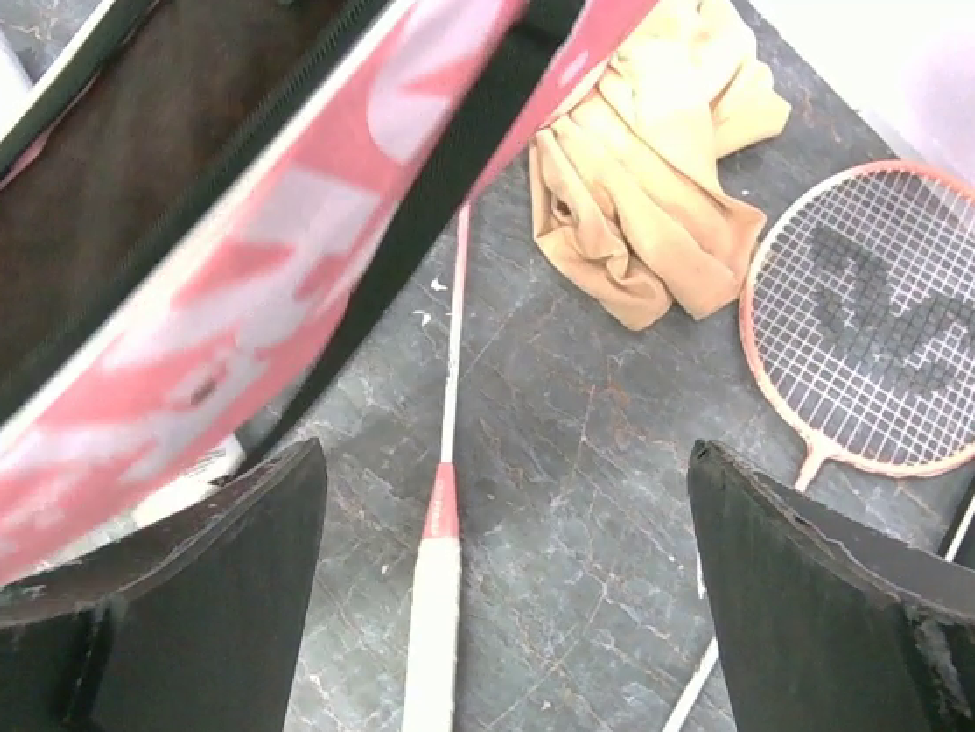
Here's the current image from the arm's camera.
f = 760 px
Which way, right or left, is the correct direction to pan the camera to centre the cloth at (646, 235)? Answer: Right.
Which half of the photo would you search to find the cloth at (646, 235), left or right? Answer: Right.
